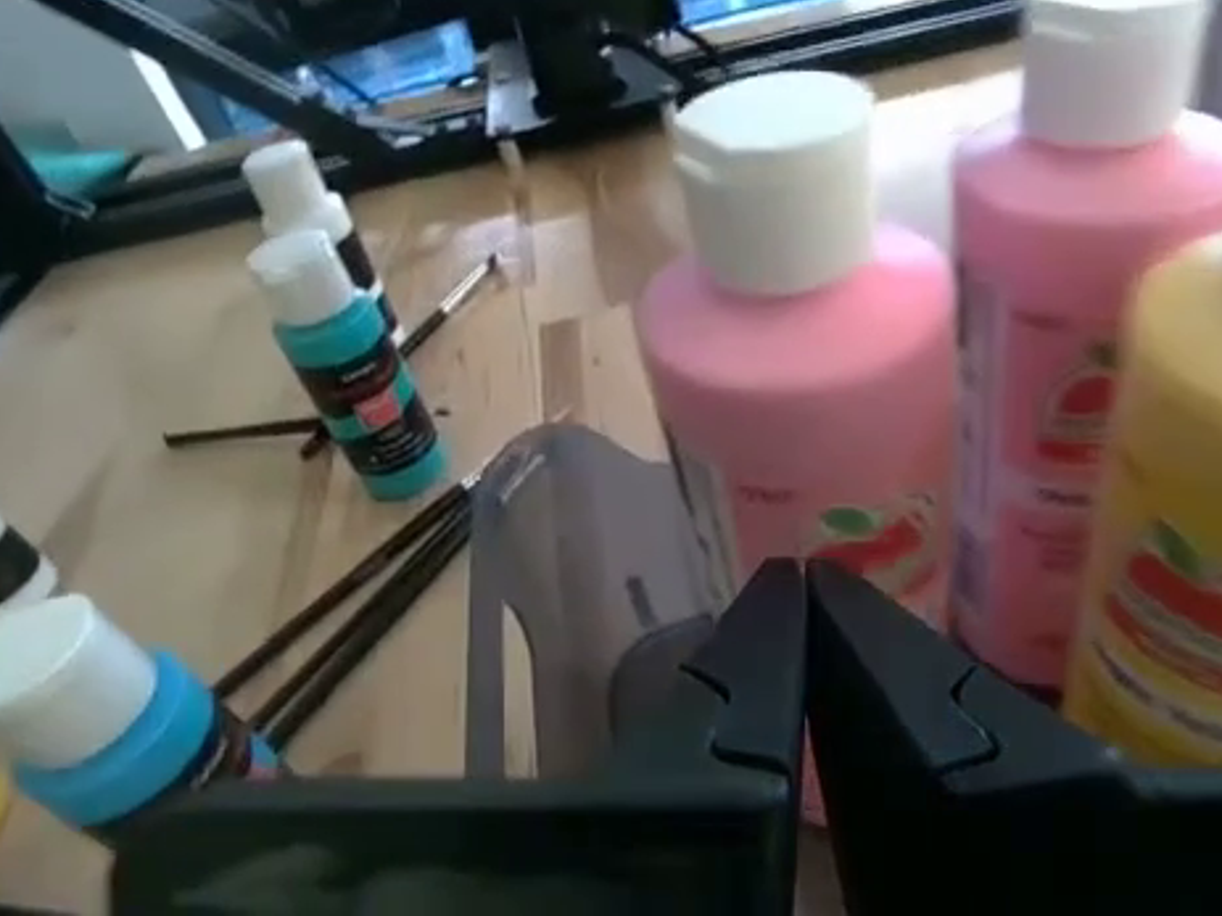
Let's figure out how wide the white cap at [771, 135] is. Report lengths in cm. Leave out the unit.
2.6
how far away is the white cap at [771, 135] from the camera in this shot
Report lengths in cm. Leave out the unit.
11.0
